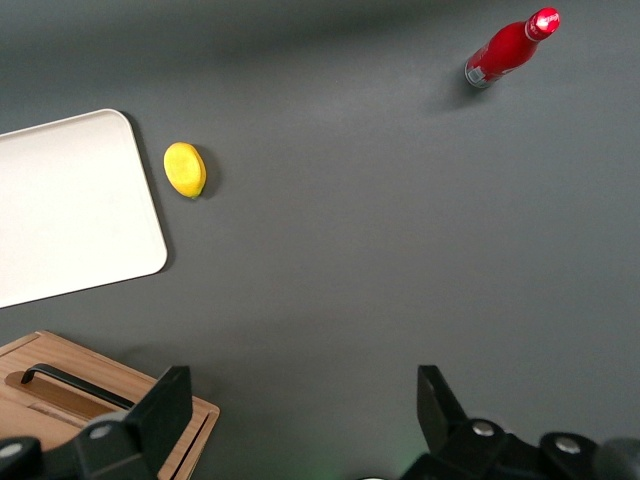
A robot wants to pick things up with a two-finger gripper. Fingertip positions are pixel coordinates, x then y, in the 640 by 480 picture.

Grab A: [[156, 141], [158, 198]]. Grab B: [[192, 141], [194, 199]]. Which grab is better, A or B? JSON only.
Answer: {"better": "B", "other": "misses"}

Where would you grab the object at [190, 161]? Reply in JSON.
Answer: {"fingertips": [[161, 172], [215, 166]]}

